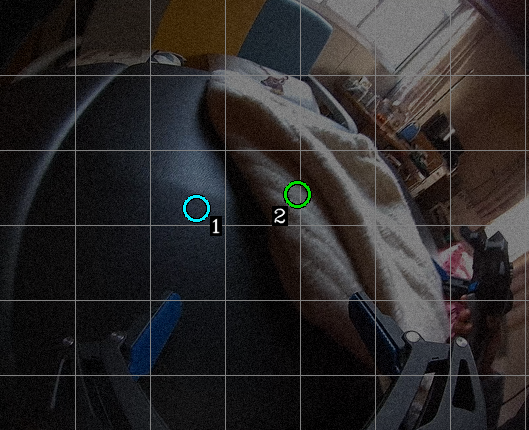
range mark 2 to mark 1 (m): 0.094
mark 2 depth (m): 0.170
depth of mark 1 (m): 0.182
